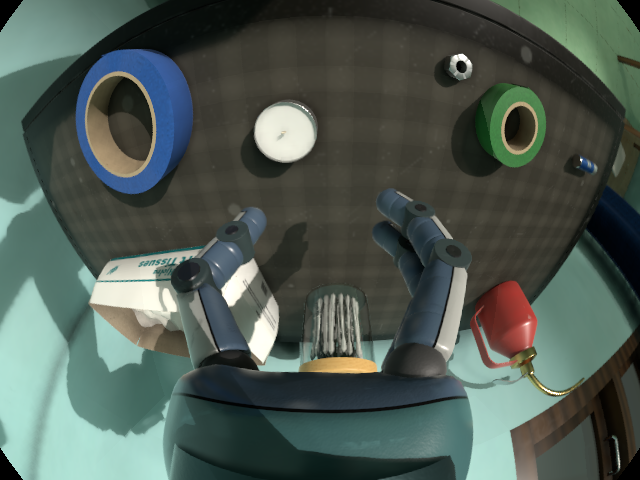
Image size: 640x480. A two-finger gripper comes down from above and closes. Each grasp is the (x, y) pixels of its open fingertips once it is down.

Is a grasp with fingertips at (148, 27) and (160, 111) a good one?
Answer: No

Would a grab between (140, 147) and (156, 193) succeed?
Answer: Yes

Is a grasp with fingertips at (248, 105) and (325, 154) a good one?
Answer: Yes

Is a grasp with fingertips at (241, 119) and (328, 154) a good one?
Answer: Yes

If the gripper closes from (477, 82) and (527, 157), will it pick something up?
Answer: Yes

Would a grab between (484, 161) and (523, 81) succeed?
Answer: Yes

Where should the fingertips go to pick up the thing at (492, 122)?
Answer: [[493, 170], [519, 72]]

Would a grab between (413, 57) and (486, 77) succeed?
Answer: No

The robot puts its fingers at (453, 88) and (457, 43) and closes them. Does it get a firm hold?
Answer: Yes

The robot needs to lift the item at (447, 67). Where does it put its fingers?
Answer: [[451, 37], [458, 94]]

